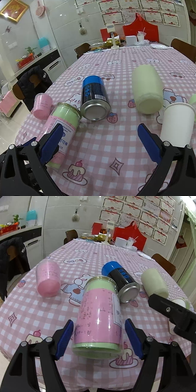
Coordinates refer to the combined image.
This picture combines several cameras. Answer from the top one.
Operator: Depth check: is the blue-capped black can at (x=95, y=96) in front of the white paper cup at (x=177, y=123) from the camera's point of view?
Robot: No
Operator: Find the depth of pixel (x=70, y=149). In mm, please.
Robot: 175 mm
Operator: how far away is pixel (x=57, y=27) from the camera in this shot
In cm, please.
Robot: 105.1 cm
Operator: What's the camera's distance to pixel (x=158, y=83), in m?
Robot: 0.167 m
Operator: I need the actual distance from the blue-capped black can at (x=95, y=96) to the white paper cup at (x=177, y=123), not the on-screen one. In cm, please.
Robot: 15.9 cm
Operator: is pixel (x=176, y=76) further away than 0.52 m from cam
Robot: No
